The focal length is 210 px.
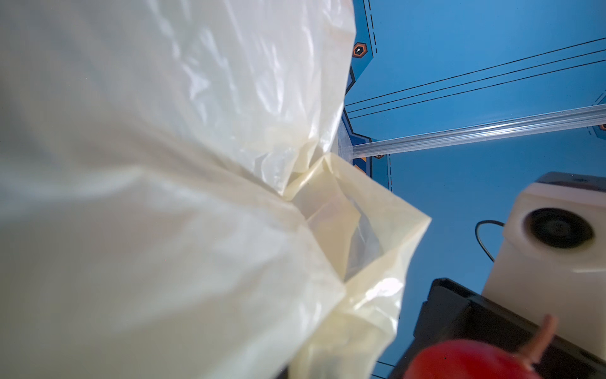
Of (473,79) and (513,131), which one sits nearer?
(473,79)

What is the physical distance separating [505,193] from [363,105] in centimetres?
55.7

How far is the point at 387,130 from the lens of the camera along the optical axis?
0.893 meters

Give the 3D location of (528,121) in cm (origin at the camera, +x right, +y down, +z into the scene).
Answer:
(80.4, -20.7, 73.2)

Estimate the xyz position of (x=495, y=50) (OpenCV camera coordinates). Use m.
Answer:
(0.534, -0.339, 0.566)

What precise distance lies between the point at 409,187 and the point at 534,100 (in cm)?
43.6

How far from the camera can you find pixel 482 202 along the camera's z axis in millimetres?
737

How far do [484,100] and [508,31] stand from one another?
8.82 inches

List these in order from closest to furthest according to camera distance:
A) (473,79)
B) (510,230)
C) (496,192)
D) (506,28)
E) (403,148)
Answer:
(510,230) < (506,28) < (473,79) < (496,192) < (403,148)

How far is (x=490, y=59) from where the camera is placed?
589 millimetres

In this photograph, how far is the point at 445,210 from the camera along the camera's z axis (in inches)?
30.59

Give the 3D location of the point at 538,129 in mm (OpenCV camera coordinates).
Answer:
(828, -180, 723)

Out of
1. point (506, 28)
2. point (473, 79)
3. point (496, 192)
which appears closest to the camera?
point (506, 28)

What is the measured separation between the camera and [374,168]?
0.962m

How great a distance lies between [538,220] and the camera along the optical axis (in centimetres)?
10.8

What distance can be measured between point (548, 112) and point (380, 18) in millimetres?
672

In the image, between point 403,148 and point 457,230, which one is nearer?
point 457,230

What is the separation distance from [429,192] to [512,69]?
0.409m

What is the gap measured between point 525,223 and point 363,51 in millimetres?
634

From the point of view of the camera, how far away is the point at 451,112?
765 mm

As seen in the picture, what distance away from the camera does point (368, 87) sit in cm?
72.0

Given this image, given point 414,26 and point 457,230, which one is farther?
point 457,230

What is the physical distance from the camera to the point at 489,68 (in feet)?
2.002
